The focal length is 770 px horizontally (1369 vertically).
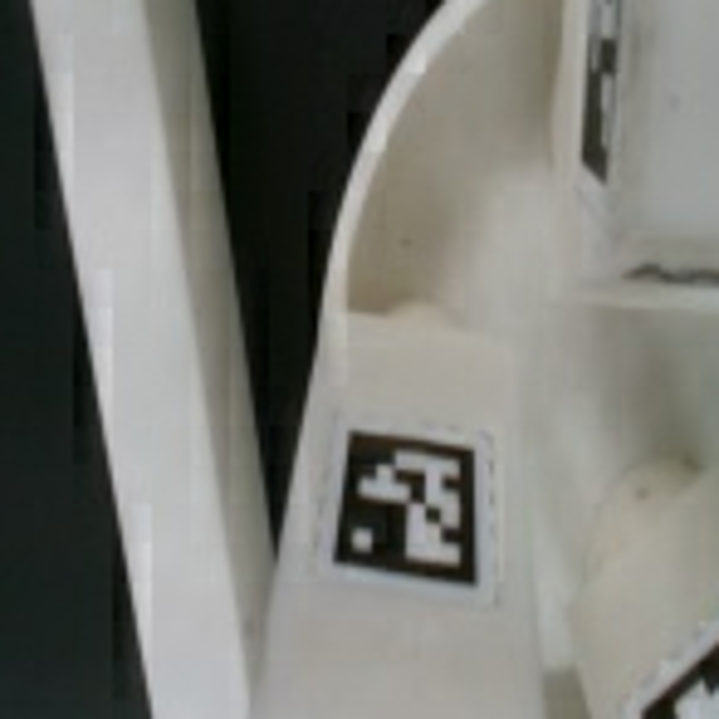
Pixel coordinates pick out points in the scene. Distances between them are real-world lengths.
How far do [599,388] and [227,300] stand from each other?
0.080 m

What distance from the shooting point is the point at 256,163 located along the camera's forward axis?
17.2 centimetres

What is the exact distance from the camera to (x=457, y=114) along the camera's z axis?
0.152m

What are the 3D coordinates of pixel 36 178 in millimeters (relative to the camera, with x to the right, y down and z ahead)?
(-72, -23, 178)

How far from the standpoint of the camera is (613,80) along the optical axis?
91 millimetres

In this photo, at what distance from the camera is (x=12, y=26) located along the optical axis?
0.174 meters

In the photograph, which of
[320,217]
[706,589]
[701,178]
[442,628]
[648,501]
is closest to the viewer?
[701,178]

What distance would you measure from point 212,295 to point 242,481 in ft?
0.076

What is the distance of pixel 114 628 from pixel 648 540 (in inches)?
4.92

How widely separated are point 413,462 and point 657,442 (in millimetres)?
68

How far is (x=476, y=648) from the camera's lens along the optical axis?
0.316ft

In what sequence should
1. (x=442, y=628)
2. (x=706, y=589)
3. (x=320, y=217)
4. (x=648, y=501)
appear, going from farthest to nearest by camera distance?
1. (x=320, y=217)
2. (x=648, y=501)
3. (x=706, y=589)
4. (x=442, y=628)

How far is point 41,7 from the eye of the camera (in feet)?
0.465

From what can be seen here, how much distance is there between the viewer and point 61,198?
178 mm

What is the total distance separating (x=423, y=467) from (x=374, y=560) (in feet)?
0.052

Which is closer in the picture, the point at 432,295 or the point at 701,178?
the point at 701,178

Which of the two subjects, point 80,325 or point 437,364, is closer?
point 437,364

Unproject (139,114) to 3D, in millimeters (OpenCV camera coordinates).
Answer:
(-40, -25, 143)

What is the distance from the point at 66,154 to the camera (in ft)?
0.475

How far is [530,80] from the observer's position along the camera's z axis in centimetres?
15.0

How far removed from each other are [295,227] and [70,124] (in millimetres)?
48

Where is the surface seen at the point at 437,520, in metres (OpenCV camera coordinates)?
(0.011, 0.013, 0.111)
